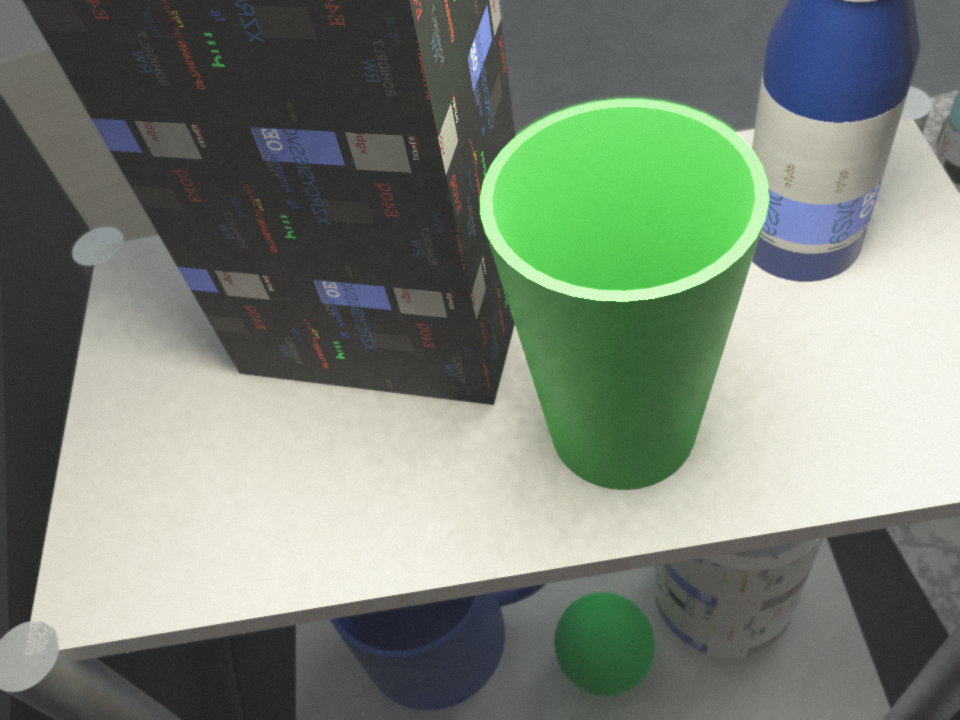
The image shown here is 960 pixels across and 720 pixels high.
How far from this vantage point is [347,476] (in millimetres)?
305

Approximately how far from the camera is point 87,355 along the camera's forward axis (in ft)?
1.152

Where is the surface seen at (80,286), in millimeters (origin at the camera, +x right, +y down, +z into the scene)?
(-243, -45, 566)

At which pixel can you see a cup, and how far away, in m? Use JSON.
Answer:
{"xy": [624, 232], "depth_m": 0.268}

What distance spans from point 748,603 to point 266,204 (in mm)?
330

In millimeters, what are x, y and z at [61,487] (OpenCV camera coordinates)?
(-143, 43, 317)

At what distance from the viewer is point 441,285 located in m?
0.267

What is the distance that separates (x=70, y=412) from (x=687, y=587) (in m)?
0.309

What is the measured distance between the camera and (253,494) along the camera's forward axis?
30.6 centimetres

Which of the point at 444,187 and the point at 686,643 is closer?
the point at 444,187

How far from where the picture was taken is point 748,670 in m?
0.534

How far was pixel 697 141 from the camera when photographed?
235mm

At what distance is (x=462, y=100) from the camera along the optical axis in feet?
0.778

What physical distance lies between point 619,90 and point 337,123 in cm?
214.6

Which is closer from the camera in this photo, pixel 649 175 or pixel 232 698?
pixel 649 175

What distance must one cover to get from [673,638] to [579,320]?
392 mm

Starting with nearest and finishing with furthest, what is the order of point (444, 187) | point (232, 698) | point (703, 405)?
point (444, 187) < point (703, 405) < point (232, 698)

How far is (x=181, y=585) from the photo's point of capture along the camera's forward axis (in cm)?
29.0
